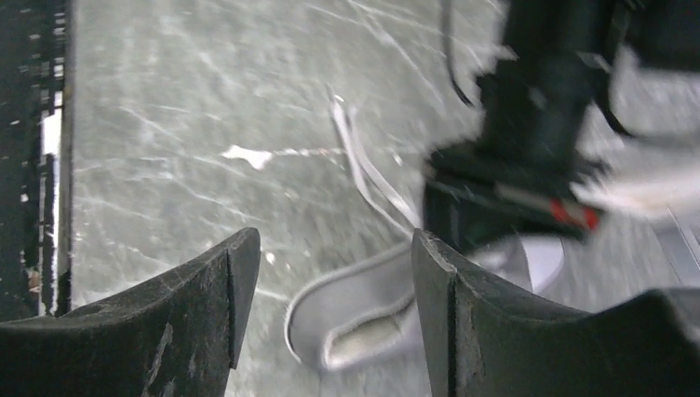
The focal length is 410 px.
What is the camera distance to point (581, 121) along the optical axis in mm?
207

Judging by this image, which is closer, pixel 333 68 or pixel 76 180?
pixel 76 180

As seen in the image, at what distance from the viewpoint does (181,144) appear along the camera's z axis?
308 mm

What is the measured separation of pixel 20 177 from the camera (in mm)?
270

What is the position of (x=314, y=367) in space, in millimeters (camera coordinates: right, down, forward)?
(-27, 127, 306)

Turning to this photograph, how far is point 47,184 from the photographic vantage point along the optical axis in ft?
0.90

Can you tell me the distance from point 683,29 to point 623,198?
2.95 inches

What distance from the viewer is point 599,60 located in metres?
0.19

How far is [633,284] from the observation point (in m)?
0.42

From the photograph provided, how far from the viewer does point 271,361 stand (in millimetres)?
298

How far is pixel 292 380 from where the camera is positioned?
300mm

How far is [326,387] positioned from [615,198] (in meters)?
0.23

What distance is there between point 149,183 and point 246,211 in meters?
0.07

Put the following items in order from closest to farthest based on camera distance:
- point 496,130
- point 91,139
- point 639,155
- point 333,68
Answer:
point 496,130
point 91,139
point 333,68
point 639,155

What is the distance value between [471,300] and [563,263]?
0.37 meters

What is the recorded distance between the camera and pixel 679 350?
0.03 meters

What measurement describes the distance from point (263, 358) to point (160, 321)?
242 mm

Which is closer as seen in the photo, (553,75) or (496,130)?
(553,75)

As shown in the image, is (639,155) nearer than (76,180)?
No

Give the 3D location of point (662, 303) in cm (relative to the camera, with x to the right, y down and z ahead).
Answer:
(2.6, 0.9, 3.4)

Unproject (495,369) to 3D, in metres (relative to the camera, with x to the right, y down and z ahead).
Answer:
(0.023, 0.027, 0.064)

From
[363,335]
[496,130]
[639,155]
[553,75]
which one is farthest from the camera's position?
[639,155]

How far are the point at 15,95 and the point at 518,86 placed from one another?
0.33 metres
